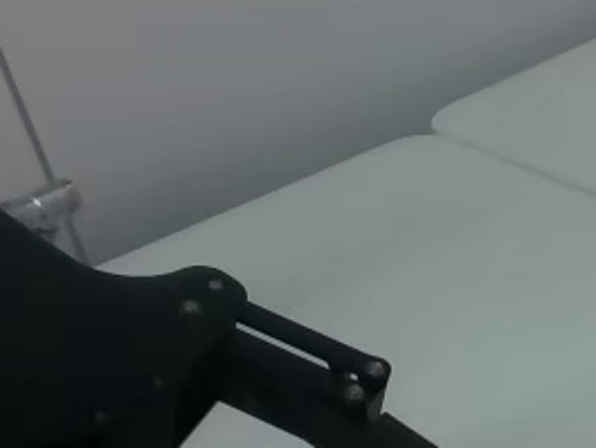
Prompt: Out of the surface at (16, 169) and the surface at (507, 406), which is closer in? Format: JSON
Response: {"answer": "surface at (507, 406)"}

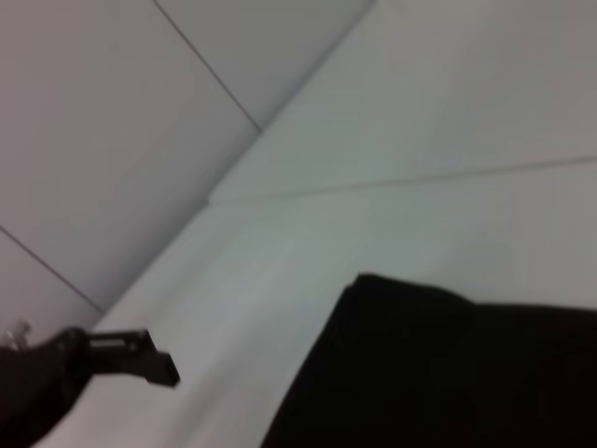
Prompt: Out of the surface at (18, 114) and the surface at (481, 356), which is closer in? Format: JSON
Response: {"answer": "surface at (481, 356)"}

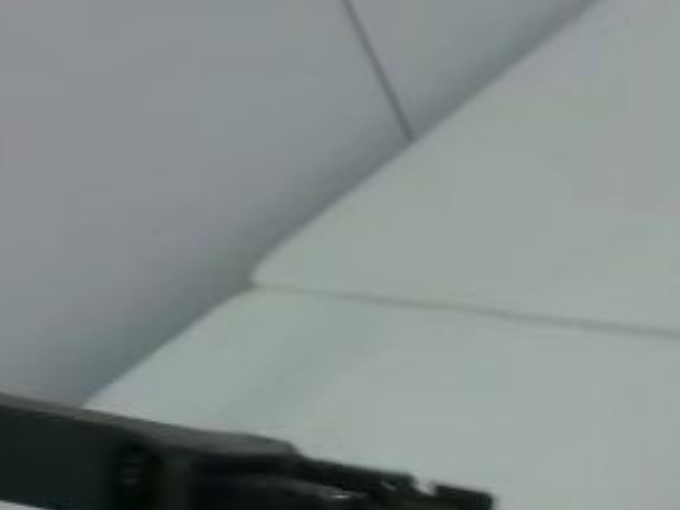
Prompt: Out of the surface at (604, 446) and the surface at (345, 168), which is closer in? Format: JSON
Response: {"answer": "surface at (604, 446)"}

